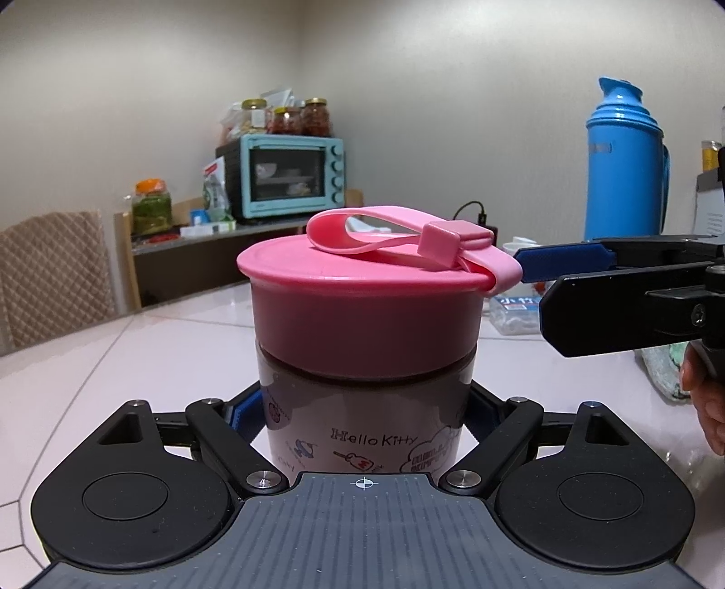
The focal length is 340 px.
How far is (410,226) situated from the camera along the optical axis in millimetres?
100

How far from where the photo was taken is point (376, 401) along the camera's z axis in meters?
0.091

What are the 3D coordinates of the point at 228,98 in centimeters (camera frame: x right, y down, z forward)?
(-56.4, -82.7, 113.7)

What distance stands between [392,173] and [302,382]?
117.7cm

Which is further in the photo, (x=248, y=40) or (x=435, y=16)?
(x=248, y=40)

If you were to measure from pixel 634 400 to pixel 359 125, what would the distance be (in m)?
1.270

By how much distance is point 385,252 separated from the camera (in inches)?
3.96

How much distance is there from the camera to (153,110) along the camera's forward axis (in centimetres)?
93.8

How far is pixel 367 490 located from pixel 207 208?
1233 millimetres

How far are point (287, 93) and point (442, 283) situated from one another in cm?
138.4

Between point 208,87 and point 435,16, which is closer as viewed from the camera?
point 435,16

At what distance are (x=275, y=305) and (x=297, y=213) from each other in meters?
1.189

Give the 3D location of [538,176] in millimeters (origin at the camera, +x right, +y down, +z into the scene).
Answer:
(493, -353, 837)

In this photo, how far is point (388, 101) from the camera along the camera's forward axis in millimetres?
1091

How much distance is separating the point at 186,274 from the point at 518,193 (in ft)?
3.727

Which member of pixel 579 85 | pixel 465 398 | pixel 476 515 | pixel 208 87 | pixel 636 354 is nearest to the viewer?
pixel 476 515

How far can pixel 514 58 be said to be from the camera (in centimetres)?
76.5

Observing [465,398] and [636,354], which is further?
[636,354]

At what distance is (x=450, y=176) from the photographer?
102.3 cm

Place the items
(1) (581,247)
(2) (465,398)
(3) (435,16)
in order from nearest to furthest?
1. (2) (465,398)
2. (1) (581,247)
3. (3) (435,16)

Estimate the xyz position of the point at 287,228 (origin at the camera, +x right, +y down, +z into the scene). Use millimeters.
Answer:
(-274, -248, 1152)

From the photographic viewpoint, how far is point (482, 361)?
0.325 metres

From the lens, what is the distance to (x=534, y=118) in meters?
0.792
